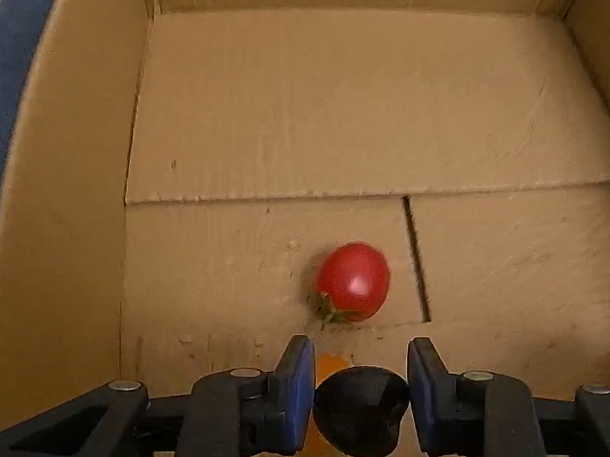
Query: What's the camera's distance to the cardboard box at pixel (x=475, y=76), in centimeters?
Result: 30.9 cm or so.
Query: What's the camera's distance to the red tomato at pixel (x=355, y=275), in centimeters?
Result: 22.3 cm or so.
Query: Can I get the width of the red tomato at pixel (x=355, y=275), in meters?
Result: Approximately 0.031 m.
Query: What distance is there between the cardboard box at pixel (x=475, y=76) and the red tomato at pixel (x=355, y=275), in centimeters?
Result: About 15.1 cm.
